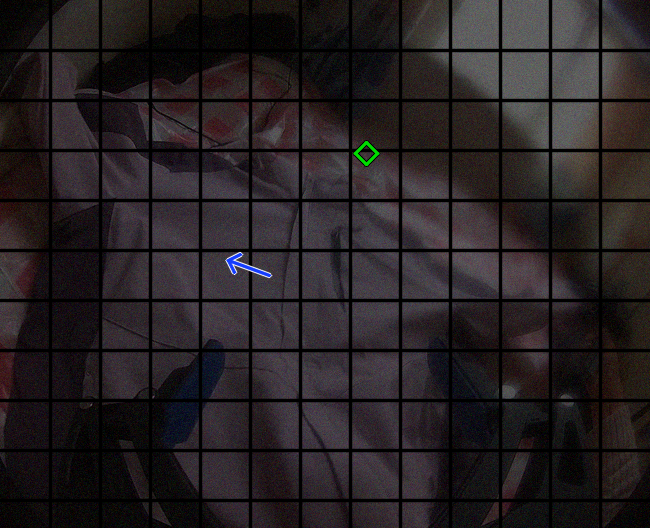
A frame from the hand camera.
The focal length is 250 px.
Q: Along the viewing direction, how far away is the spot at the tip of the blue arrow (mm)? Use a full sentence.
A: In this image, the depth of the spot at the tip of the blue arrow is roughly 273 mm.
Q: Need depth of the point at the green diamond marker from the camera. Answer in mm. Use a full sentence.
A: From the lens, the point at the green diamond marker is about 676 mm away.
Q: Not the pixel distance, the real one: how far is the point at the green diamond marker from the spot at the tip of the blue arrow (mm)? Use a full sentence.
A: The straight-line distance between the point at the green diamond marker and the spot at the tip of the blue arrow is 575 mm.
